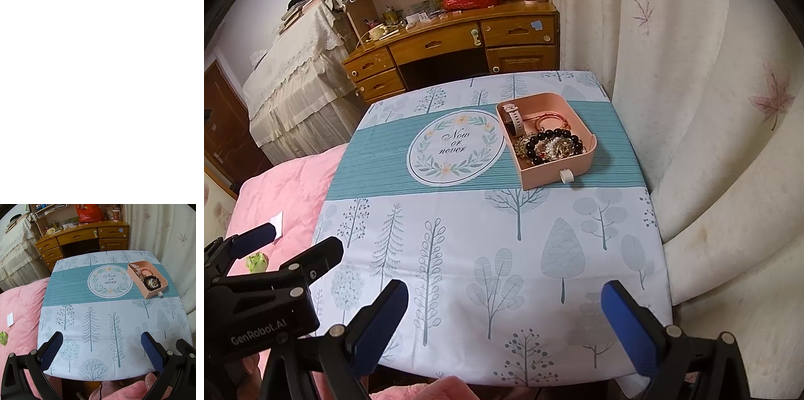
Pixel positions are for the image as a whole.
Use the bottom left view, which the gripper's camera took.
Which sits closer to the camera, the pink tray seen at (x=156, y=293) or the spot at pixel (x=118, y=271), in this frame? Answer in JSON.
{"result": "pink tray seen at (x=156, y=293)"}

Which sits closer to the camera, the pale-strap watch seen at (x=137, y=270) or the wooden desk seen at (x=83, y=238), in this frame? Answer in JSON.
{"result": "pale-strap watch"}

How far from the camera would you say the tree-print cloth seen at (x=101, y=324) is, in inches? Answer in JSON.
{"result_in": 12.4}

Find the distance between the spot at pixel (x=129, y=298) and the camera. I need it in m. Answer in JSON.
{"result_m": 0.351}

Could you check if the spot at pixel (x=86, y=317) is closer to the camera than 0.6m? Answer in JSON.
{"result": true}

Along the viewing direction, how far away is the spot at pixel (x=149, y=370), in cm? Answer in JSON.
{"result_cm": 20.9}

